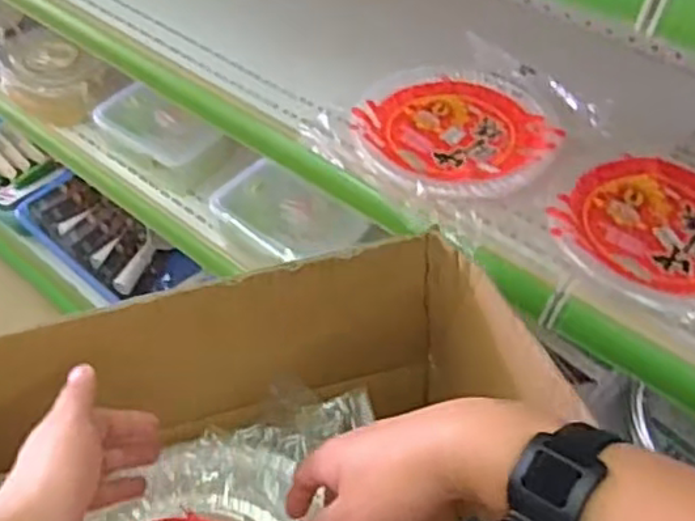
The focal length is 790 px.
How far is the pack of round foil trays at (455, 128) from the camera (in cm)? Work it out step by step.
Edge pixels: (351, 109), (552, 158)
Real span ≈ 19.4 cm
Span in pixels = √((552 − 351)² + (158 − 109)²) = 207 px
Depth = focal length × real span ÷ span in pixels = 790 × 19.4 ÷ 207 = 74.0 cm
